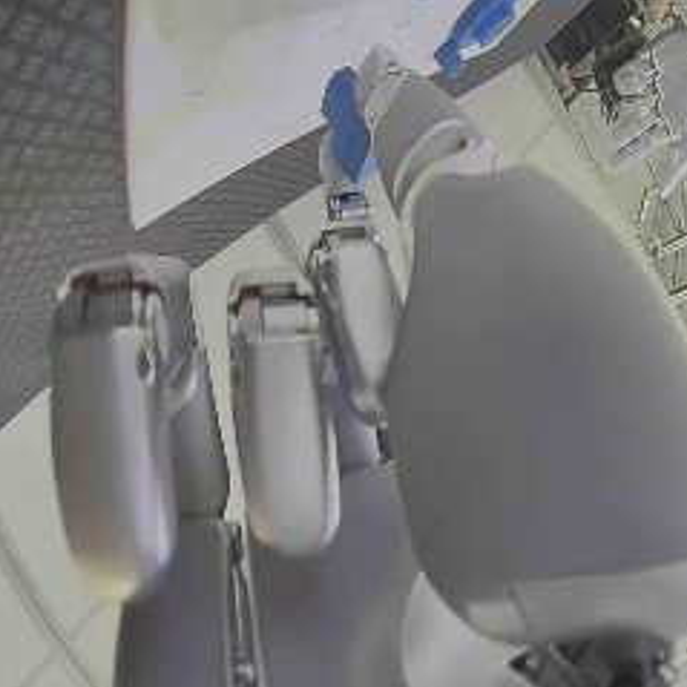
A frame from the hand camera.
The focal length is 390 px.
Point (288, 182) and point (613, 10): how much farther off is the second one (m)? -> 0.900
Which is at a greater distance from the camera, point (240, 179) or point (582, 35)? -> point (582, 35)
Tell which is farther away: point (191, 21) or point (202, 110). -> point (202, 110)
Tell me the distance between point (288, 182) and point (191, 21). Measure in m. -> 0.244
